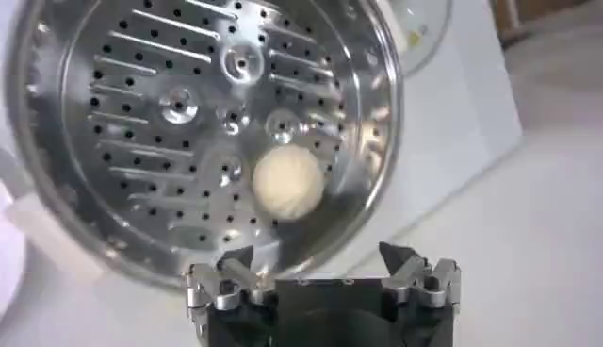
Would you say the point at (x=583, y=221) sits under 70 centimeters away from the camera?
Yep.

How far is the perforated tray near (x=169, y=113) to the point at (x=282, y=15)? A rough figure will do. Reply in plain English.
Between the perforated tray near (x=169, y=113) and the point at (x=282, y=15), the distance is 15 centimeters.

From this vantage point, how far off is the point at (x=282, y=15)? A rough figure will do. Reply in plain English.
The camera sees the point at (x=282, y=15) at a depth of 31 centimeters.

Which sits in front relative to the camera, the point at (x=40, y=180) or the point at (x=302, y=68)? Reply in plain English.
Of the point at (x=40, y=180) and the point at (x=302, y=68), the shallower in depth is the point at (x=40, y=180).

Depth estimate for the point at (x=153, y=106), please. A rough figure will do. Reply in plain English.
From the lens, the point at (x=153, y=106) is about 28 centimeters away.

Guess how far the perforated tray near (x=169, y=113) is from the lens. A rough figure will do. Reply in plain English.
The distance between the lens and the perforated tray near (x=169, y=113) is 28 centimeters.

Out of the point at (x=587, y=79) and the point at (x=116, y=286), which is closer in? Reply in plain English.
In the depth comparison of the point at (x=587, y=79) and the point at (x=116, y=286), the closer one is the point at (x=116, y=286).

